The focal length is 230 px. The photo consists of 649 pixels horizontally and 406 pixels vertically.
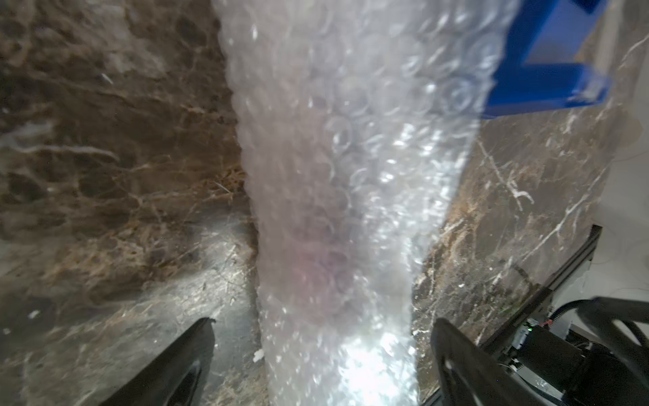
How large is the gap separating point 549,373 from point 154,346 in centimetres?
48.0

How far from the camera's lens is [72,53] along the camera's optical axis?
0.249 feet

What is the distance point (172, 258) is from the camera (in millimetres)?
106

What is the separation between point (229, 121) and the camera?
103mm

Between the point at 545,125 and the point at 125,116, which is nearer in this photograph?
the point at 125,116

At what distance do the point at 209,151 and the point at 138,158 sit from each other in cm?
2.6

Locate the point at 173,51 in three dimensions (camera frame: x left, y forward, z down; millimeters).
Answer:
(57, 88, -55)

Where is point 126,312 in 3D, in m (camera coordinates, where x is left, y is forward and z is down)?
(0.089, 0.103, 0.047)

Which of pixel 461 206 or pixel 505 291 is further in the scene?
pixel 505 291

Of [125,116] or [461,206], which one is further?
[461,206]

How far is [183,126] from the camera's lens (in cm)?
9.5

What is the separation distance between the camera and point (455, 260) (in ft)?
0.748

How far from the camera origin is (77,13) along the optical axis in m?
0.074

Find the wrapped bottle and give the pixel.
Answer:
(334, 210)

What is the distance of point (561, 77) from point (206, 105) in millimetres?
168

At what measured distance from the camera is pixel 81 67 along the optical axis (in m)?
0.078

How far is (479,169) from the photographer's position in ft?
0.676

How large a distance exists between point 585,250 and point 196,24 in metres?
0.698
